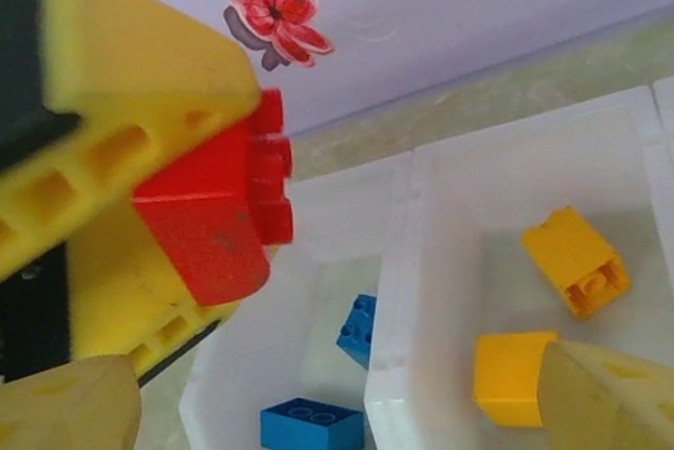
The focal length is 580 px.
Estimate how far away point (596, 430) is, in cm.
7.5
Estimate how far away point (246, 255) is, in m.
0.112
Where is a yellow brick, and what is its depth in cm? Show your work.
Location: (507, 363)
Edges: (511, 424), (517, 333)
Apparent span = sqrt((517 - 511)**2 + (424 - 333)**2) = 91 px
Physical span ~ 4.1 cm
Depth = focal length * physical span / apparent span = 580 * 4.1 / 91 = 26.1 cm
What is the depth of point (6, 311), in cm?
14.0
